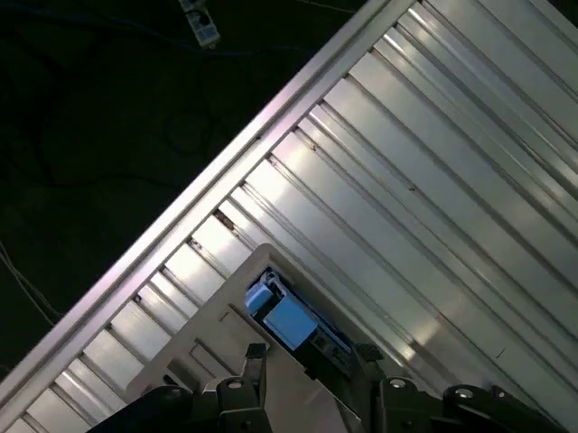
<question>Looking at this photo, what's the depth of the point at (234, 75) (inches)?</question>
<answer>Its depth is about 47.4 in.</answer>
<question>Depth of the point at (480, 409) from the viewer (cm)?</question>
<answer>10.4 cm, roughly.</answer>
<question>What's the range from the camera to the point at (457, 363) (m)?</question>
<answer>That's 0.370 m.</answer>
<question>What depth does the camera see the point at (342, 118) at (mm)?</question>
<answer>Maybe 380 mm.</answer>
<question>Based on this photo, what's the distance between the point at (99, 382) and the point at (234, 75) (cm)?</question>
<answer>I get 107.1 cm.</answer>
